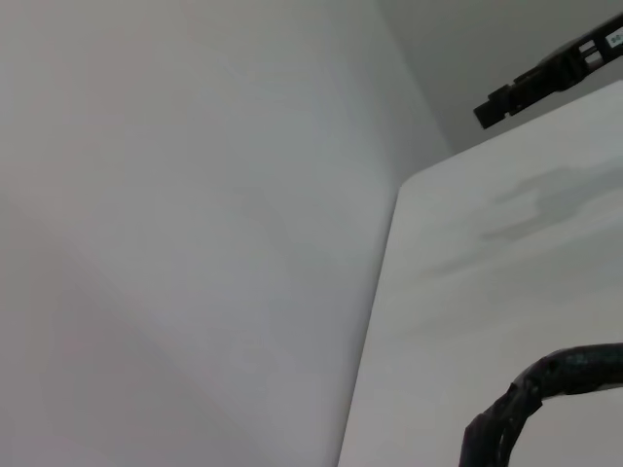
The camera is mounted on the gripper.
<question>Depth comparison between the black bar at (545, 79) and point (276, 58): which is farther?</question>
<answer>Looks like point (276, 58).</answer>
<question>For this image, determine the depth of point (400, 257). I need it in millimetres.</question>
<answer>Roughly 685 millimetres from the viewpoint.</answer>
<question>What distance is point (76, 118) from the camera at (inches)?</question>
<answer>Approximately 15.0 inches.</answer>
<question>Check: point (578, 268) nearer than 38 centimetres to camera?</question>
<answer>No</answer>
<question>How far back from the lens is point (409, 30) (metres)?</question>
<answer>Around 0.935 metres.</answer>
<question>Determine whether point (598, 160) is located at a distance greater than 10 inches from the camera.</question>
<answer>Yes</answer>
